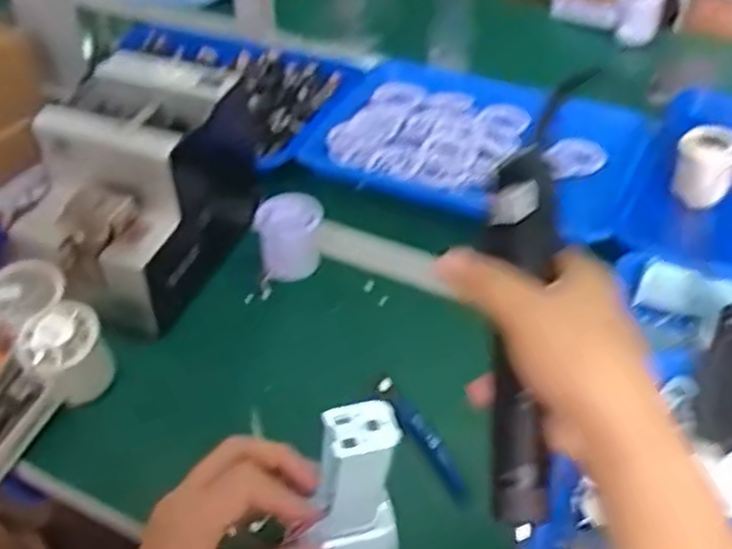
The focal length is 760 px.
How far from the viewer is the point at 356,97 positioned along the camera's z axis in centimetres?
89.8

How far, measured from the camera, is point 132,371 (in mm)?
608

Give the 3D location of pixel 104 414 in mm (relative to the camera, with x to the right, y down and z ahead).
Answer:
(-210, 113, 610)

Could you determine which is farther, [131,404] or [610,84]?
[610,84]

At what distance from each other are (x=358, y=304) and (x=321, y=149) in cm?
23.9

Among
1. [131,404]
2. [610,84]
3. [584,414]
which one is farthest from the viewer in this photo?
[610,84]

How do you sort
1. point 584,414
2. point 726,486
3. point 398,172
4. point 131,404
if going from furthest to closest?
point 398,172 > point 131,404 > point 726,486 > point 584,414

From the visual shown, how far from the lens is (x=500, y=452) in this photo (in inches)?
16.21

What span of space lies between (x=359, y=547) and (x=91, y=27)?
98.5 centimetres

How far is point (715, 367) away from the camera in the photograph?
0.574m

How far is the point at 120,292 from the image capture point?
589mm

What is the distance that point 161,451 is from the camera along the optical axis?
2.056 feet

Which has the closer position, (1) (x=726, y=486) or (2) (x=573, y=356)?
(2) (x=573, y=356)

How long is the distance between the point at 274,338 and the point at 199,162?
166mm

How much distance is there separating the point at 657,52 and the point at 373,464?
32.96 inches

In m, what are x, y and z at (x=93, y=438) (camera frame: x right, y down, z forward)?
(-0.220, 0.132, 0.612)

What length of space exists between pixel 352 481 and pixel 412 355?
0.714 feet

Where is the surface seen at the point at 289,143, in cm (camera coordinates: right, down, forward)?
(-8.0, -13.7, 80.1)

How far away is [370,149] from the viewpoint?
822 millimetres

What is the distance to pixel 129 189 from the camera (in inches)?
23.55

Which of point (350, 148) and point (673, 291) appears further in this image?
point (350, 148)

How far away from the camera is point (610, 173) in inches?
31.73

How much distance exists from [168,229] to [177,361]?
110 millimetres
